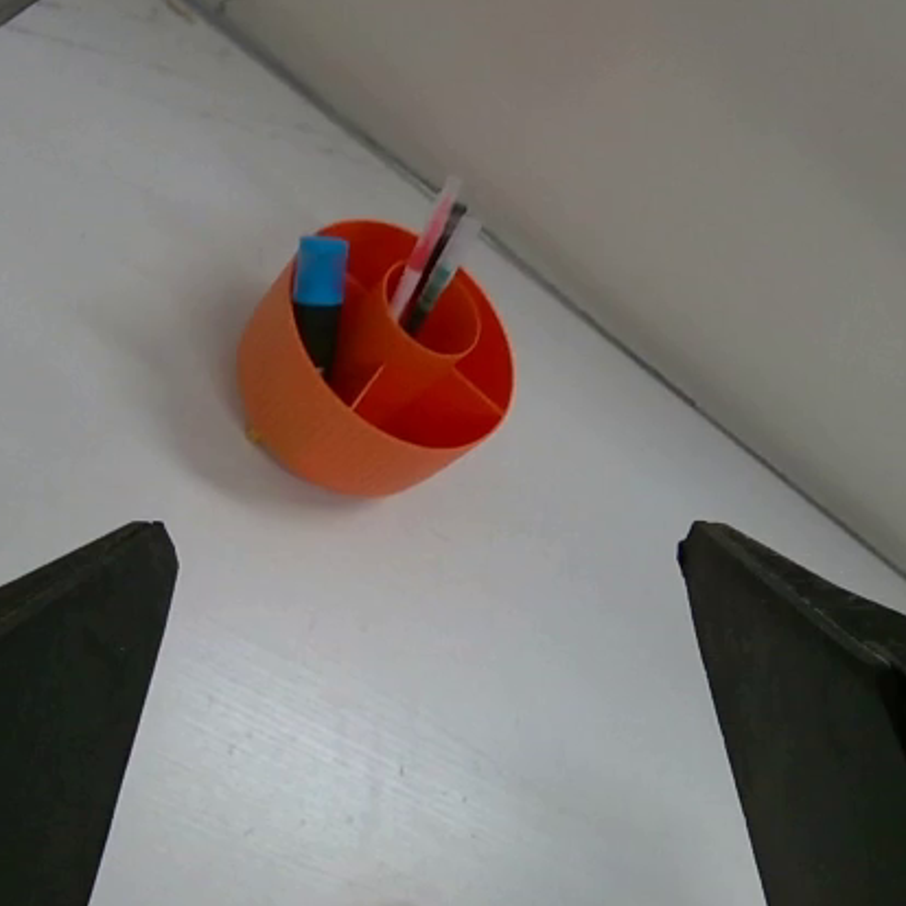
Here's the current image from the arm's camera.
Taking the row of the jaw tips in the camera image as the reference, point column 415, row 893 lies below it.
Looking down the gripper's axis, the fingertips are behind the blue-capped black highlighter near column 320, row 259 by 10 inches.
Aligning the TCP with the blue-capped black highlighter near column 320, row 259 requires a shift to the left.
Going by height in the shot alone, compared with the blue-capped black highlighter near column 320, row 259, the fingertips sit lower.
